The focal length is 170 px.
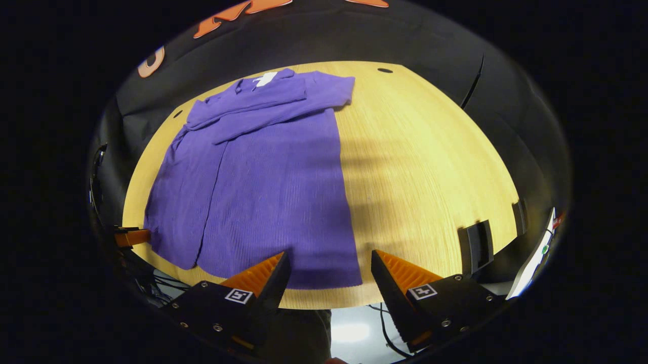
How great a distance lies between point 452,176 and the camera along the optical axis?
19.2 centimetres

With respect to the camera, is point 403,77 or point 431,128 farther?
point 403,77

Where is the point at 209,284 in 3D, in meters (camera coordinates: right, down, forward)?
(-0.076, 0.072, 0.066)

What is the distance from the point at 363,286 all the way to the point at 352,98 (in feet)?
1.18

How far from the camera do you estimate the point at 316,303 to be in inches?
5.06

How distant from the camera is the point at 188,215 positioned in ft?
0.56

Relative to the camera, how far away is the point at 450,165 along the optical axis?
201mm

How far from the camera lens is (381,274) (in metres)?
0.11

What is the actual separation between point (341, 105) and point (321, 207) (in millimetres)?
204

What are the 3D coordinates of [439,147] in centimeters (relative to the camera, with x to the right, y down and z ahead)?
(19.1, -7.4, 21.8)

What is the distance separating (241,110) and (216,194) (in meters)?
0.21

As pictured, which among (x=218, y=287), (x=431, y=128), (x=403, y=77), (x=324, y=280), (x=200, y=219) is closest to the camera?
(x=218, y=287)

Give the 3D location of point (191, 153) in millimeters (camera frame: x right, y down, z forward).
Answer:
(-265, -75, 235)

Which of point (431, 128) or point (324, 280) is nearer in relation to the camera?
point (324, 280)

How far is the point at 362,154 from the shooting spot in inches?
8.48

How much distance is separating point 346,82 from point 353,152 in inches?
10.21

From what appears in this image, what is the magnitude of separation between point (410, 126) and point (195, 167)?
0.39 metres

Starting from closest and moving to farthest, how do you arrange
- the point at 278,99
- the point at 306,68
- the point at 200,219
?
the point at 200,219, the point at 278,99, the point at 306,68

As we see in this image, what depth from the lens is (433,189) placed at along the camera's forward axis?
18.4 cm

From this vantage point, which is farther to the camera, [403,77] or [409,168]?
[403,77]

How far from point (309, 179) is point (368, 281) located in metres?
0.15

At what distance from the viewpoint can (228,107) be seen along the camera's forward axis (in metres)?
0.27

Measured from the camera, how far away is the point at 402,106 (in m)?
0.27
